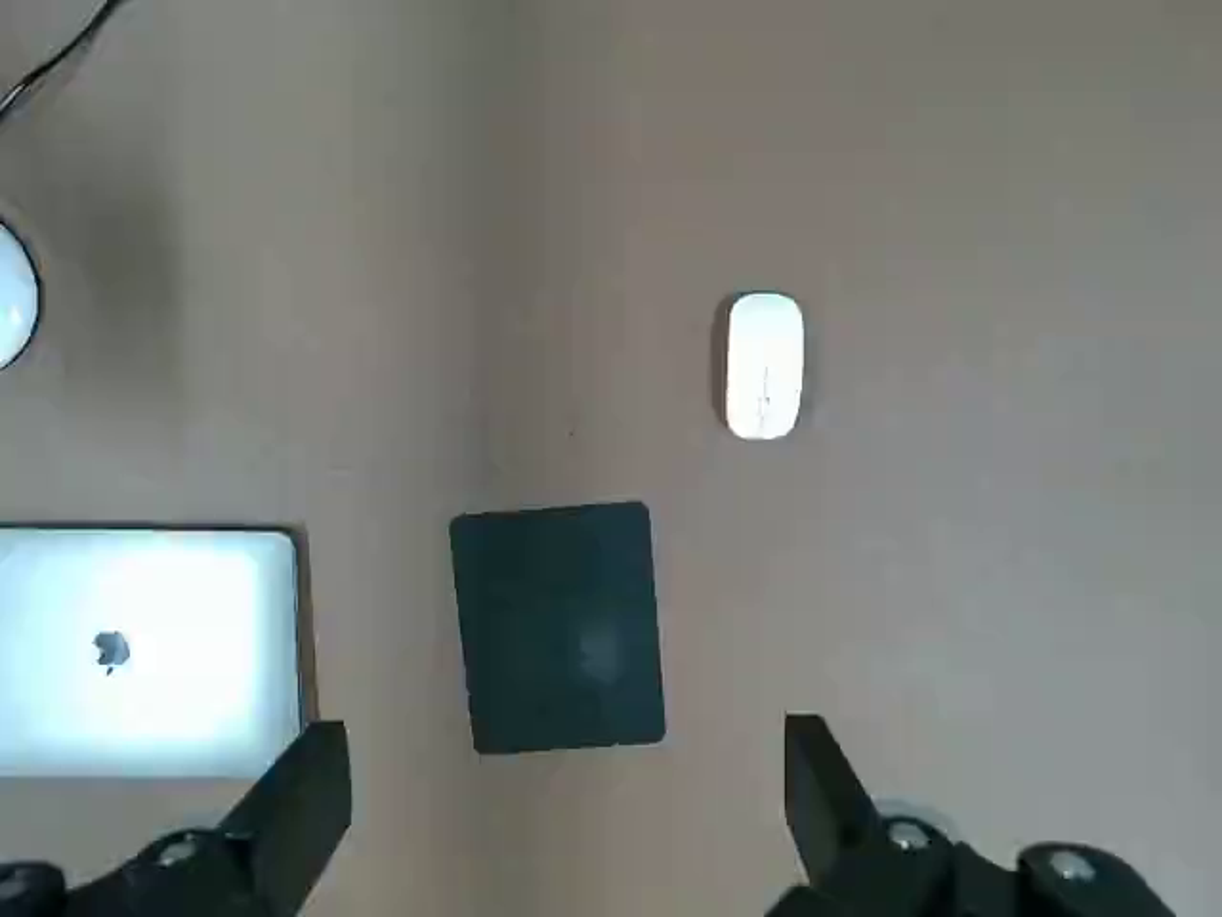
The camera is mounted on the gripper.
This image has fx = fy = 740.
The true width of the white mouse at (766, 342) is 6.0cm.
The maximum extent of the white mouse at (766, 342) is roughly 11.3cm.
The white mouse at (766, 342) is at a depth of 57.7cm.
